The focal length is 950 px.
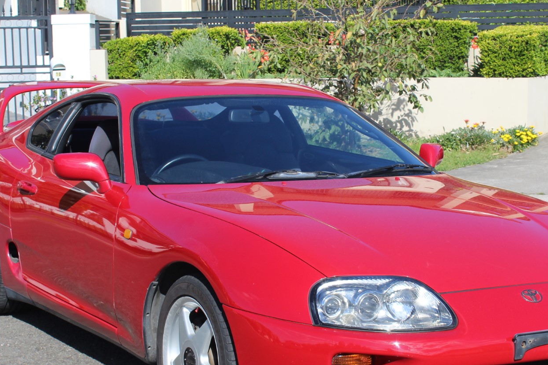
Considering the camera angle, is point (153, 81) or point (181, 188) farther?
point (153, 81)

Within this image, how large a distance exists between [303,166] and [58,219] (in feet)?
4.24

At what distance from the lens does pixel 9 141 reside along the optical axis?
5.99 metres

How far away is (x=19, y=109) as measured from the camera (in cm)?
1919

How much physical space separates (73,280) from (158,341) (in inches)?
36.4

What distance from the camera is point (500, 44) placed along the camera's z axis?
13.7 meters

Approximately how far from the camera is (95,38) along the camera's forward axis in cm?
1956

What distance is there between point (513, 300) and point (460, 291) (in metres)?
0.20

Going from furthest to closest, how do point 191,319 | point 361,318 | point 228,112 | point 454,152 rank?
point 454,152 > point 228,112 > point 191,319 > point 361,318

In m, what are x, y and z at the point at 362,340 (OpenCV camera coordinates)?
(0.31, 0.55, 3.27)

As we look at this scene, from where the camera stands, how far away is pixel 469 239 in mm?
3761

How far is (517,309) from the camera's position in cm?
342

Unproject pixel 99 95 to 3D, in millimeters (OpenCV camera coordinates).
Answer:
(-950, -476, 5215)

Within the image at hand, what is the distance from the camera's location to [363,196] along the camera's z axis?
425 cm

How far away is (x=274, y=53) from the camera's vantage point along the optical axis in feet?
43.9

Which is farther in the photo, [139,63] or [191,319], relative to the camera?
[139,63]

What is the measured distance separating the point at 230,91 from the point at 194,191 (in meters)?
0.98

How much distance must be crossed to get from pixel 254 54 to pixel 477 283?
12.6 m

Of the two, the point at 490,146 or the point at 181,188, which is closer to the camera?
the point at 181,188

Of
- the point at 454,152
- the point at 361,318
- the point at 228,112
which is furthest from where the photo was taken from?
the point at 454,152

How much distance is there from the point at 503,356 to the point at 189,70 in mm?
13077

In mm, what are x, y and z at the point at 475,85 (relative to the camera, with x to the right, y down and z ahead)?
(2930, -1410, 13747)

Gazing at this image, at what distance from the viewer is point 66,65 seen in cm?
1931
